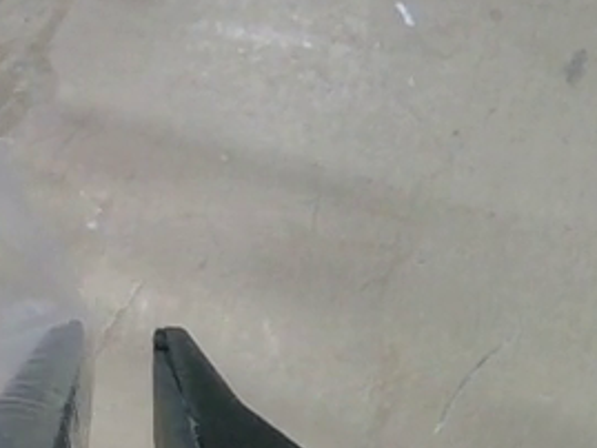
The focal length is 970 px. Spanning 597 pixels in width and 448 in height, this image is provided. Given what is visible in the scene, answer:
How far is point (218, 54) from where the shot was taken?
32.1 cm

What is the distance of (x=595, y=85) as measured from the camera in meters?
0.297

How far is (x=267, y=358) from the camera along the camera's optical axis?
11.89 inches

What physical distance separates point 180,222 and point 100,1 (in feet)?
0.284

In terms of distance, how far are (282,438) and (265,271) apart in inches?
8.07

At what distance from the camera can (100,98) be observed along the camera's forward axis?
0.327m

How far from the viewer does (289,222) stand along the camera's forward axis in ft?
1.010

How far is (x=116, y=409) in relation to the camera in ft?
1.012

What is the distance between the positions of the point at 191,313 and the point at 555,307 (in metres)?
0.108

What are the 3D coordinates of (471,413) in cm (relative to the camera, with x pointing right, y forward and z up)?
(4.7, 28.9, -5.4)

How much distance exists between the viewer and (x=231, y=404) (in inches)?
4.37

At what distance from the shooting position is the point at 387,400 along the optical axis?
293mm

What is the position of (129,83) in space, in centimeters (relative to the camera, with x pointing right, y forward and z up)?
(-5.9, 32.6, 4.8)

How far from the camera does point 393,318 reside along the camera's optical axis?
0.297 m

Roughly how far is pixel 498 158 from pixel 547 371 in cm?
6.3

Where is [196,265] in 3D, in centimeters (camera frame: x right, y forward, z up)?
(-3.4, 31.1, -1.3)
